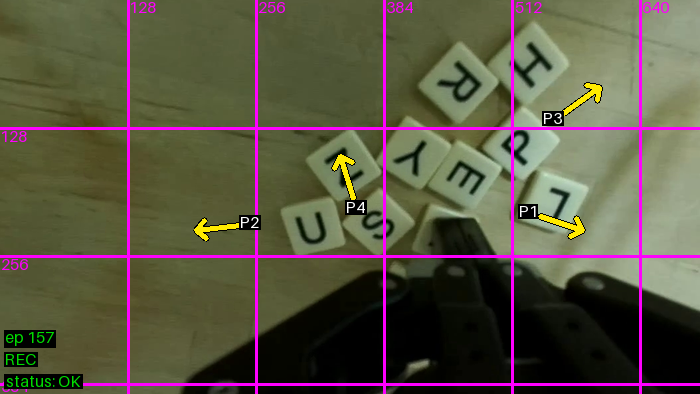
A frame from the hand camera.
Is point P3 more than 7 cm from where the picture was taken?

yes

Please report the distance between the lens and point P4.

Looks like 16.1 cm.

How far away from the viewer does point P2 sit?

Close to 17.4 cm.

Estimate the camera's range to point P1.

Its depth is about 17.5 cm.

